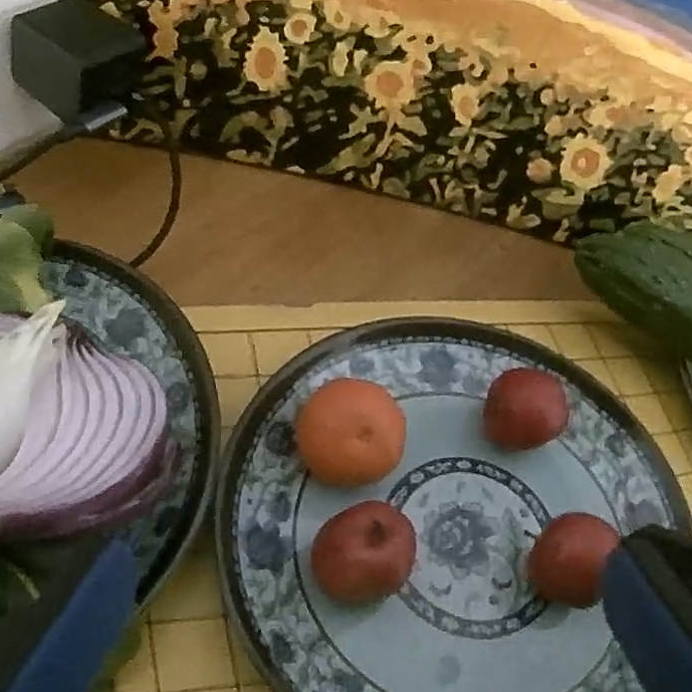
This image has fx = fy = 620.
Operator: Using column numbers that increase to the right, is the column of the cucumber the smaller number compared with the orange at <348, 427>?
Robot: no
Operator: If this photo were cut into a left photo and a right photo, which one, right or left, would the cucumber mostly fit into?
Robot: right
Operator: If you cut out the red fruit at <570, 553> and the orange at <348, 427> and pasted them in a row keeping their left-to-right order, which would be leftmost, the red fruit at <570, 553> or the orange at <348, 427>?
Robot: the orange
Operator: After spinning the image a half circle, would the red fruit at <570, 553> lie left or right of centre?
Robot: left
